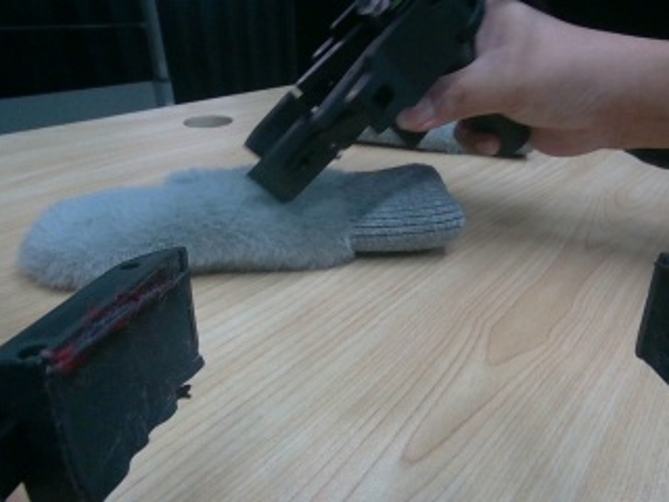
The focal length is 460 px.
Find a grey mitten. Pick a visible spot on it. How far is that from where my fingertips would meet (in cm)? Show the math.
Where the fingertips would meet: at (413, 281), depth: about 11.4 cm
Grey mitten: at (379, 212), depth: about 24.1 cm
Forward = object depth - fingertip depth = 24.1 - 11.4 = 12.7 cm
Right of the fingertips: about -0.7 cm
Down from the fingertips: about -2.8 cm
Total distance = sqrt(forward^2 + right^2 + down^2) = sqrt(12.7^2 + (-0.7)^2 + (-2.8)^2) = 13.0 cm
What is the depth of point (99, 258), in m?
0.215
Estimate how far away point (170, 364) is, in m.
0.081
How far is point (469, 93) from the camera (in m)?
0.215
